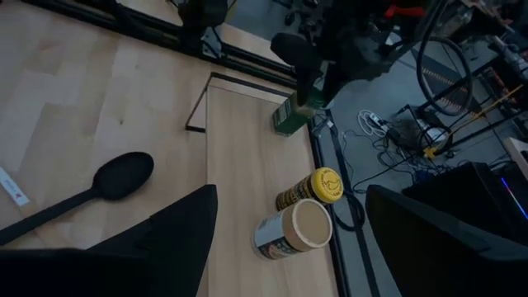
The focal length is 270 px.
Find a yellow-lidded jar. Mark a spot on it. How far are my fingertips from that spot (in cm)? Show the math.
Where the fingertips would meet: pixel (292, 195), depth ≈ 10.9 cm
Yellow-lidded jar: pixel (319, 186), depth ≈ 36.0 cm
Forward = object depth - fingertip depth = 36.0 - 10.9 = 25.1 cm
Right of the fingertips ≈ 6.1 cm
Down from the fingertips ≈ 3.1 cm
Straight-line distance = √(forward² + right² + down²) = √(25.1² + 6.1² + 3.1²) = 26.0 cm
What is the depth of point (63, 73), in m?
0.521
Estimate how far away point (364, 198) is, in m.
1.919
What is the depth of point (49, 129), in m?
0.463
